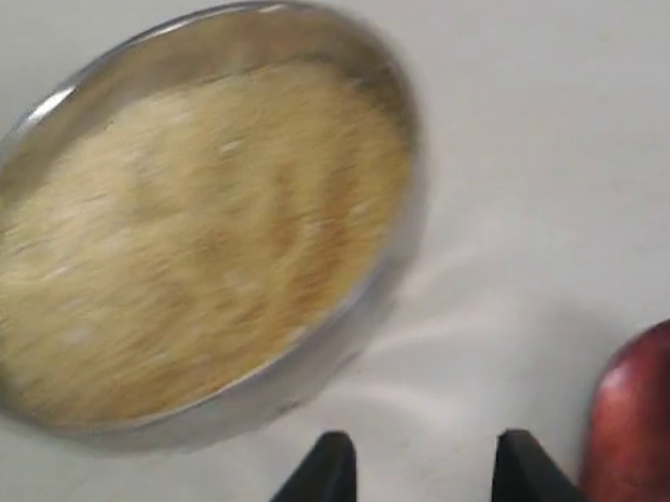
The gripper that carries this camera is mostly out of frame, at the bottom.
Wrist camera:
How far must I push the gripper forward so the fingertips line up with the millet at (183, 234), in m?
0.119 metres

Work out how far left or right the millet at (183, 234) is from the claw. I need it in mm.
75 millimetres left

